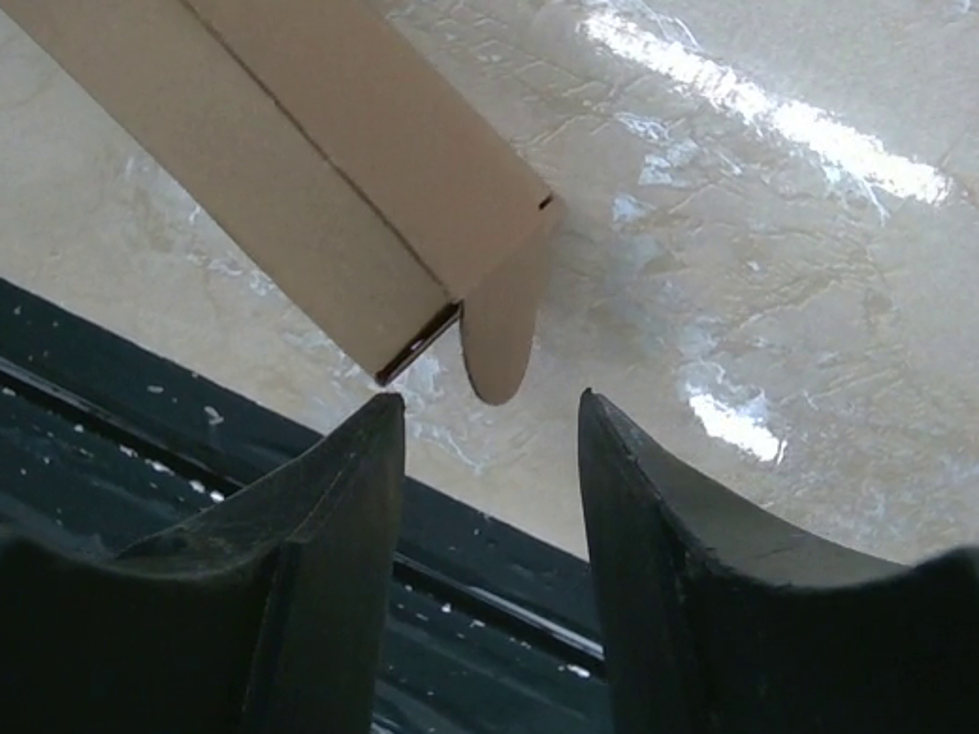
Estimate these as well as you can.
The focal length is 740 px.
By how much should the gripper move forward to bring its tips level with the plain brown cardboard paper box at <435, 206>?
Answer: 3.7 centimeters
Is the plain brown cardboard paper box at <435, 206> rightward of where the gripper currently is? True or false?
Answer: false
